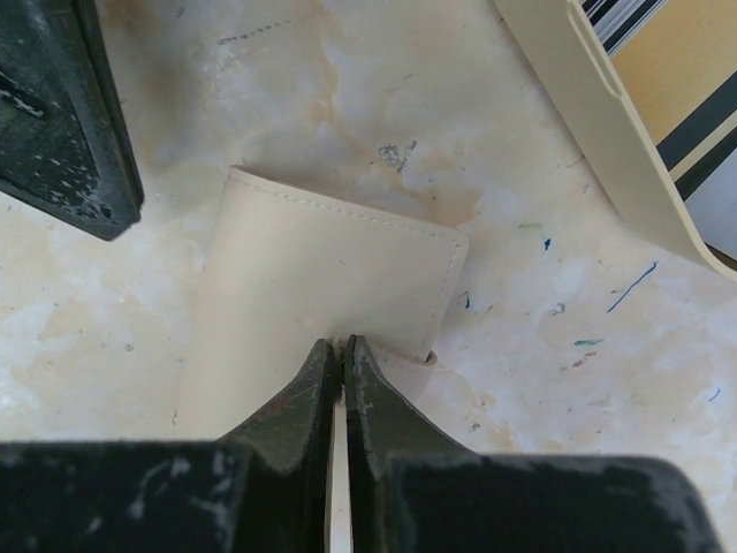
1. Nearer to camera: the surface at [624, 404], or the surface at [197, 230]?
The surface at [197, 230].
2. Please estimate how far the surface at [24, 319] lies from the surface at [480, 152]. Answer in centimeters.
16.2 centimetres.
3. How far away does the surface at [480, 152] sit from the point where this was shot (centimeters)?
16.2 centimetres.
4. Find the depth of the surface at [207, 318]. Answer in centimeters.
15.2 centimetres.
